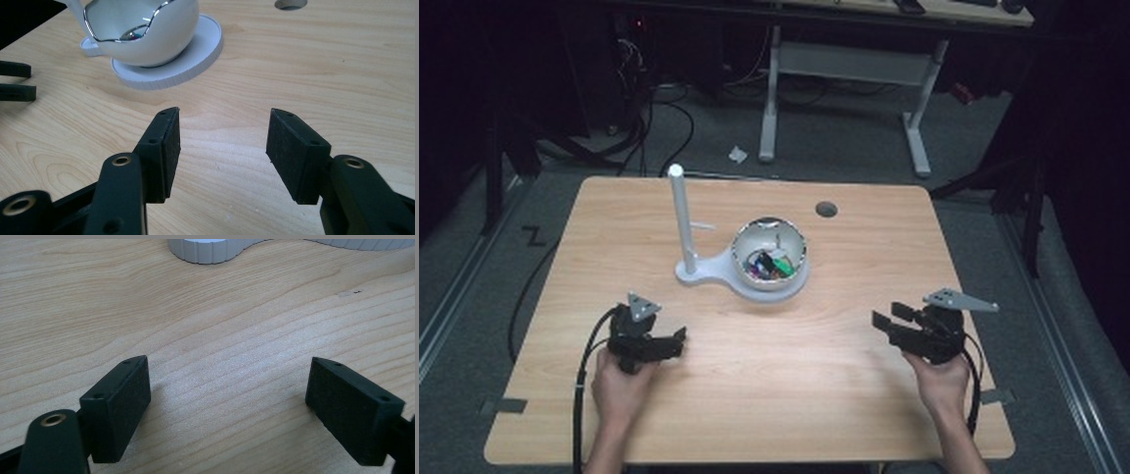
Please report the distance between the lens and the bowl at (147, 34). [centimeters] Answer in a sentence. From the viewpoint of this photo, the bowl at (147, 34) is 21.7 cm away.
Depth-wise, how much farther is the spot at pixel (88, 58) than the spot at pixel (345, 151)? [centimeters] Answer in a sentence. Along the viewing axis, the spot at pixel (88, 58) lies beyond the spot at pixel (345, 151) by 18.4 cm.
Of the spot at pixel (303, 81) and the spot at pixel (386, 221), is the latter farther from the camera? no
